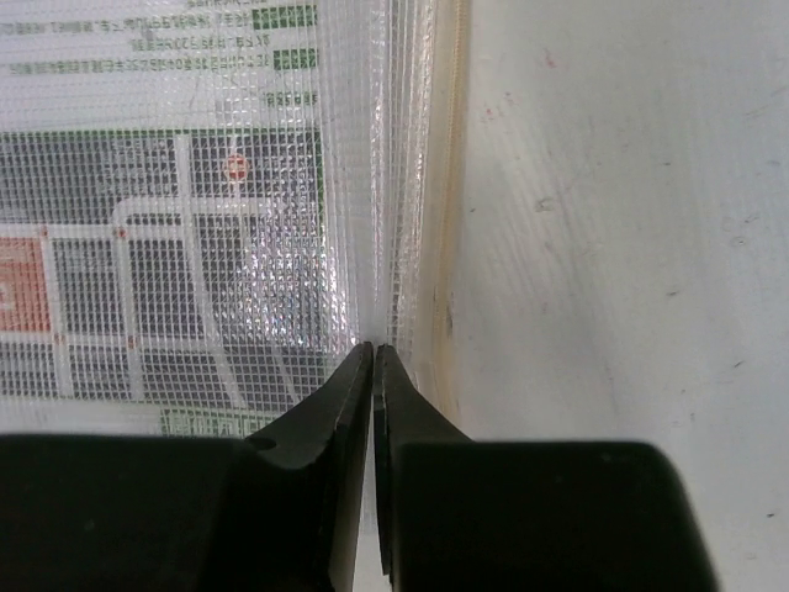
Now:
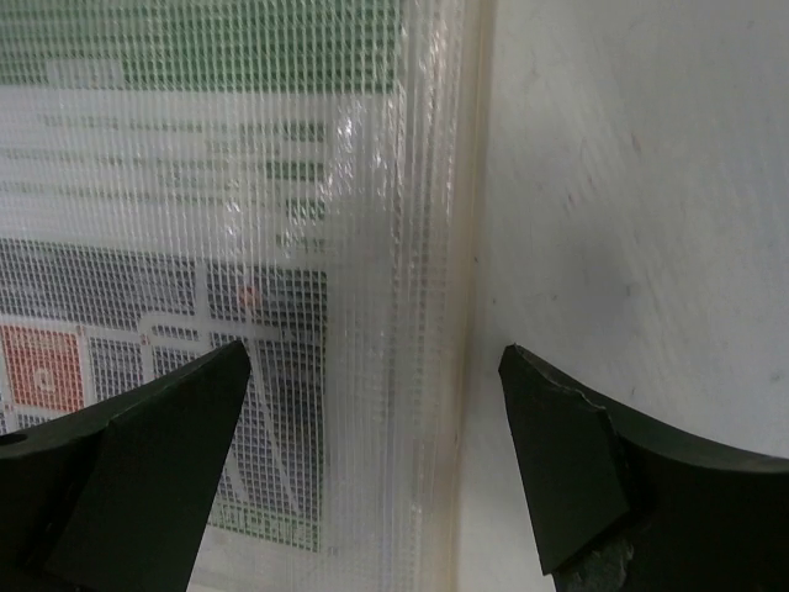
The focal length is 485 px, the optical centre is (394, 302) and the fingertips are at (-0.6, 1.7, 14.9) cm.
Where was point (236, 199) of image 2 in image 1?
[220, 57]
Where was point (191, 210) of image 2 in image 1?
[170, 75]
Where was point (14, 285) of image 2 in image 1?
out of view
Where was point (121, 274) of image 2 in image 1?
[89, 159]
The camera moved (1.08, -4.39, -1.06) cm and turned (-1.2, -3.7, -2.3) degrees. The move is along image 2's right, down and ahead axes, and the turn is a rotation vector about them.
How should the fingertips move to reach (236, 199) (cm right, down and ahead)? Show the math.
Match in image 1: (220, 57)
Lens distortion: small
Corrected for the turn = (220, 57) rotated by (1.2, 3.7, 2.3) degrees = (263, 43)
Disparity in y = 43 - 199 = -156 px
Pixels from centre = 43 - 302 = -259 px
Depth = (focal length × move down - pixels from centre × move ahead) / disparity = (485 × (-4.39) - (-259) × (-1.06)) / (-156) = (-2129.15 - 274.54) / (-156) = -2403.69 / (-156) = 15.4 cm
Right of the camera = (x - centre x) × depth / focal length = (236 - 394) × 15.4 / 485 = -5.0 cm
Down from the camera = (y - centre y) × depth / focal length = (199 - 302) × 15.4 / 485 = -3.3 cm
From the fingertips = (right, down, depth) - fingertips = (-5.0, -3.3, 15.4) - (-0.6, 1.7, 14.9) = (-4.4, -5.0, 0.5) cm
If I closed now, would that point be between the fingertips? no
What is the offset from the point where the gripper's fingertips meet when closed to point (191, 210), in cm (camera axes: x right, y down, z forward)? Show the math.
Match in image 1: (170, 75)
Lens distortion: small
Corrected for the turn = (170, 75) rotated by (1.2, 3.7, 2.3) degrees = (214, 61)
Disparity in y = 61 - 210 = -149 px
Pixels from centre = 61 - 302 = -241 px
Depth = (focal length × move down - pixels from centre × move ahead) / disparity = (485 × (-4.39) - (-241) × (-1.06)) / (-149) = (-2129.15 - 255.46) / (-149) = -2384.61 / (-149) = 16.0 cm
Right of the camera = (x - centre x) × depth / focal length = (191 - 394) × 16.0 / 485 = -6.7 cm
Down from the camera = (y - centre y) × depth / focal length = (210 - 302) × 16.0 / 485 = -3.0 cm
From the fingertips = (right, down, depth) - fingertips = (-6.7, -3.0, 16.0) - (-0.6, 1.7, 14.9) = (-6.1, -4.7, 1.1) cm
If I closed now, would that point be between the fingertips? no
